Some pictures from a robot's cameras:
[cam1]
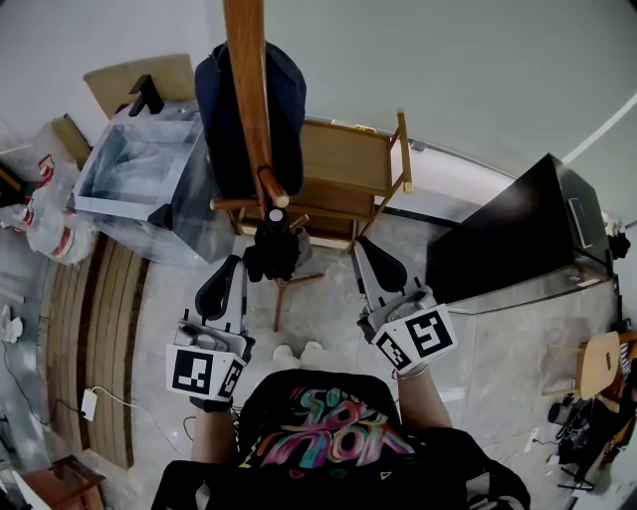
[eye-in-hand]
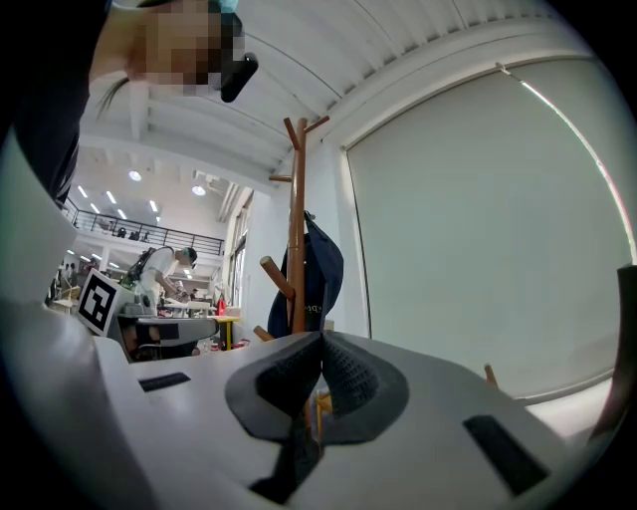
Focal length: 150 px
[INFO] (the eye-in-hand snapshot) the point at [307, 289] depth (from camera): 29.9 cm
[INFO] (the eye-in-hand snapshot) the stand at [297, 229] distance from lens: 29.6 cm
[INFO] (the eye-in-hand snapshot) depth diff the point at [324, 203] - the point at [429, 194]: 40.3 cm
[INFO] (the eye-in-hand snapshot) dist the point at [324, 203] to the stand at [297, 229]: 99.4 cm
